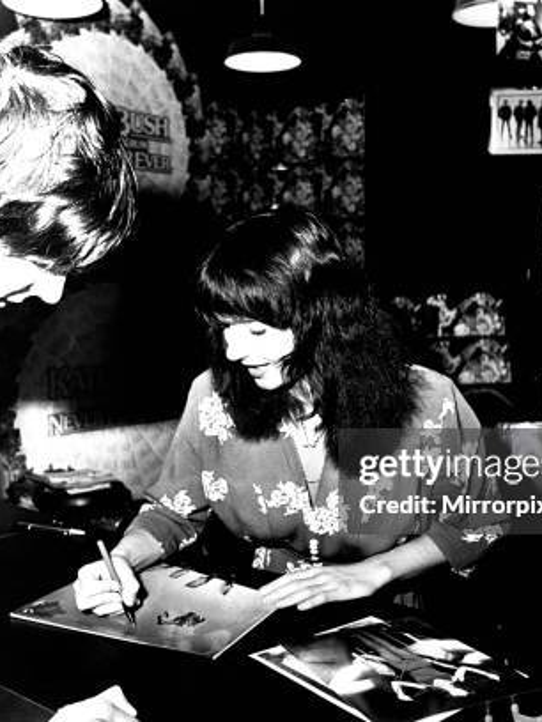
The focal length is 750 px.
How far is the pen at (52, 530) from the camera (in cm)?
198.7
